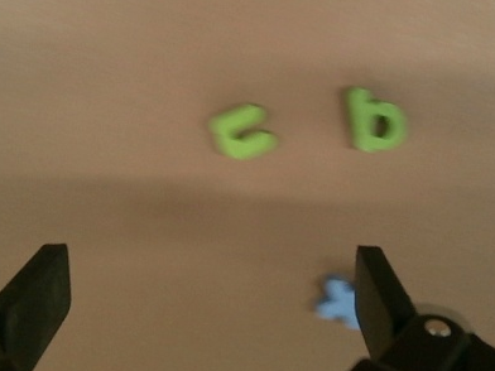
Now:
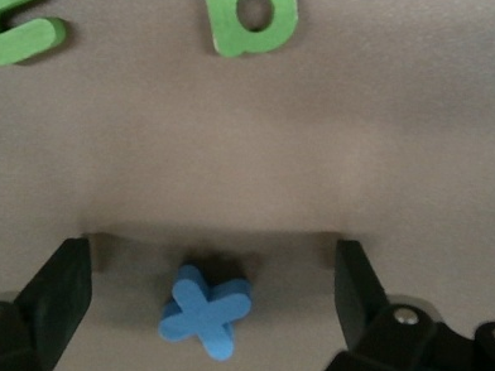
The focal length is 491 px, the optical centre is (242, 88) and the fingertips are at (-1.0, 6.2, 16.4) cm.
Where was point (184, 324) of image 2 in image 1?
[332, 308]
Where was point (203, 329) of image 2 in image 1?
[346, 312]
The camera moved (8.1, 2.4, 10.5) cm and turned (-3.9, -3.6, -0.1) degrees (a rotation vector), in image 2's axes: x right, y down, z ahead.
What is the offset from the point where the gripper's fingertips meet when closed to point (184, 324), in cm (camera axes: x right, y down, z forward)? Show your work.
In image 1: (332, 308)
Lens distortion: small
Without the rotation = (332, 308) rotated by (3.9, 3.6, 0.1) degrees = (361, 272)
Disparity in x = 361 - 184 = 177 px
Pixels from centre = 361 - 242 = 119 px
Depth = (focal length * move right - pixels from centre * move ahead) / disparity = (491 * 8.1 - 119 * 10.5) / 177 = (3977.1 - 1249.5) / 177 = 2727.6 / 177 = 15.4 cm
Right of the camera = (x - centre x) * depth / focal length = (184 - 242) * 15.4 / 491 = -1.8 cm
Down from the camera = (y - centre y) * depth / focal length = (324 - 88) * 15.4 / 491 = 7.4 cm
From the fingertips = (right, down, depth) - fingertips = (-1.8, 7.4, 15.4) - (-1.0, 6.2, 16.4) = (-0.8, 1.2, -1.0) cm
Between the fingers? maybe
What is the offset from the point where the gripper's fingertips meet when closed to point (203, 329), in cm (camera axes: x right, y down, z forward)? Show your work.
In image 1: (346, 312)
Lens distortion: small
Without the rotation = (346, 312) rotated by (3.9, 3.6, 0.1) degrees = (375, 276)
Disparity in x = 375 - 203 = 172 px
Pixels from centre = 375 - 242 = 133 px
Depth = (focal length * move right - pixels from centre * move ahead) / disparity = (491 * 8.1 - 133 * 10.5) / 172 = (3977.1 - 1396.5) / 172 = 2580.6 / 172 = 15.0 cm
Right of the camera = (x - centre x) * depth / focal length = (203 - 242) * 15.0 / 491 = -1.2 cm
Down from the camera = (y - centre y) * depth / focal length = (329 - 88) * 15.0 / 491 = 7.4 cm
From the fingertips = (right, down, depth) - fingertips = (-1.2, 7.4, 15.0) - (-1.0, 6.2, 16.4) = (-0.2, 1.2, -1.4) cm
Between the fingers? maybe
